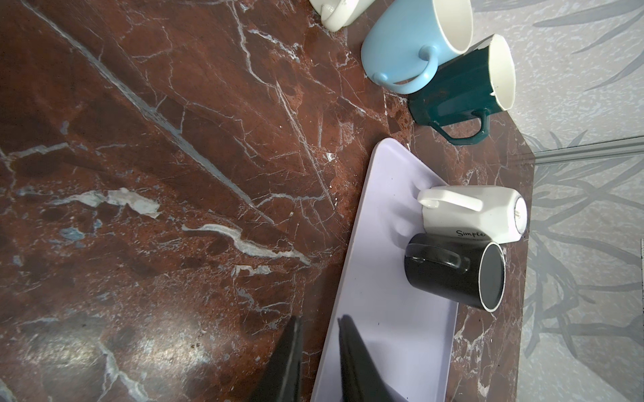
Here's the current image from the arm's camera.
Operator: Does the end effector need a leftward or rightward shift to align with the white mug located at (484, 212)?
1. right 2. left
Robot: 1.
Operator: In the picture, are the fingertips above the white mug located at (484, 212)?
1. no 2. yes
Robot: 1.
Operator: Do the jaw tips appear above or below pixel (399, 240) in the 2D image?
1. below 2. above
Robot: 1.
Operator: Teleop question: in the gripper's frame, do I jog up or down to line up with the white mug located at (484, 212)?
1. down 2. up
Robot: 1.
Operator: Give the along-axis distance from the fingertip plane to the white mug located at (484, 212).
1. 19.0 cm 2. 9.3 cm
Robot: 1.
